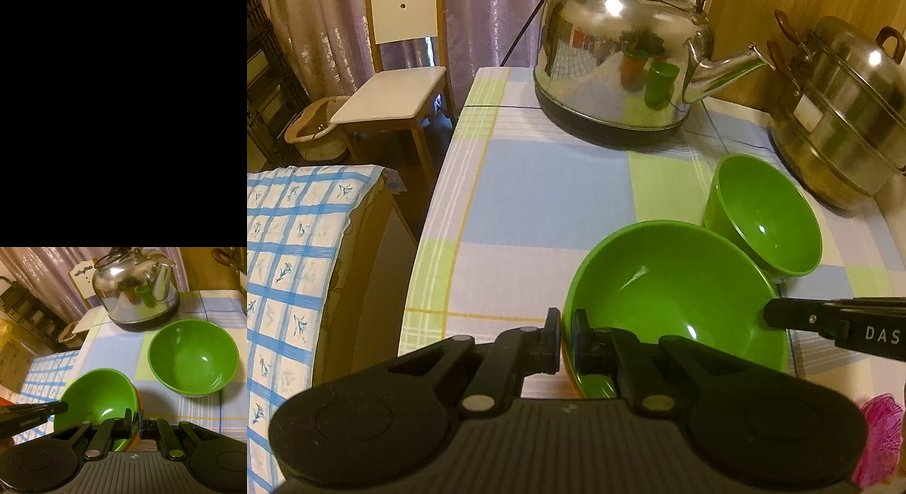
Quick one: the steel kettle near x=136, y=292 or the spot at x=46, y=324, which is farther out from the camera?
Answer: spot at x=46, y=324
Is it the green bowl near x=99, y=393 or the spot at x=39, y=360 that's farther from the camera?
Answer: spot at x=39, y=360
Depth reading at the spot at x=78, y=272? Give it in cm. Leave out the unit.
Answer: 112.7
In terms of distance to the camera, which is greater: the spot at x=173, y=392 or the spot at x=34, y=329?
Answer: spot at x=34, y=329
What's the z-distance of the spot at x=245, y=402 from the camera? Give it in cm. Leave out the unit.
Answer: 17.7
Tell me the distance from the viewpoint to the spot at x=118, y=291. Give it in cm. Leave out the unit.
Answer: 29.8
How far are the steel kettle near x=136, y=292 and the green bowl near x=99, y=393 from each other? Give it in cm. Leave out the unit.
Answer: 23.2
